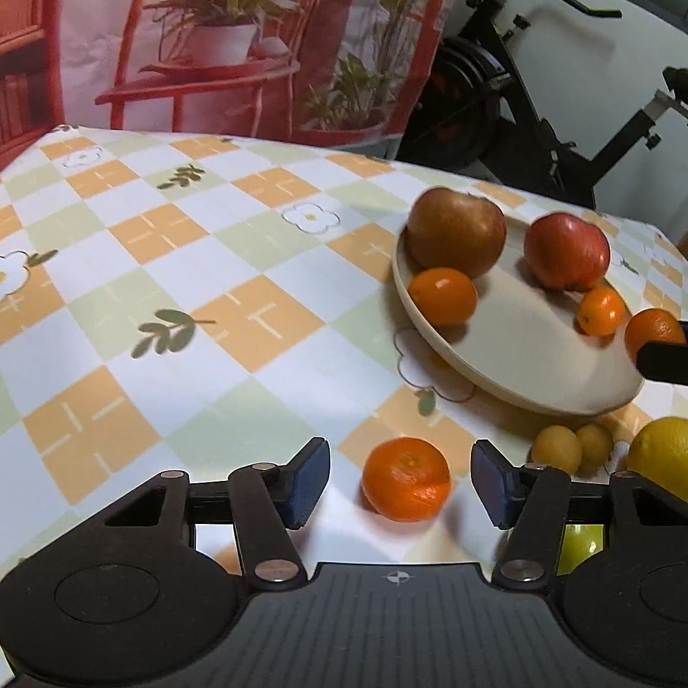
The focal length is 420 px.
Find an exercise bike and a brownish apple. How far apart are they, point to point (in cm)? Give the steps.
Exercise bike: at (458, 126), depth ≈ 120.2 cm
Brownish apple: at (455, 230), depth ≈ 24.4 cm
Offset in the image plane ≈ 66.0 cm
Depth offset = 120.2 − 24.4 = 95.8 cm
Distance = √(offset in the image plane² + depth offset²) = √(66.0² + 95.8²) = 116.3 cm
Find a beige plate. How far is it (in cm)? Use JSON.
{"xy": [520, 348], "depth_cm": 26.1}
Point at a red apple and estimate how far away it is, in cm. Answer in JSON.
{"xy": [567, 250], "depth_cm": 27.9}
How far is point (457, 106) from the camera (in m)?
1.157
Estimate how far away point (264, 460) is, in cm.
17.2
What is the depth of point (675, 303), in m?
0.402
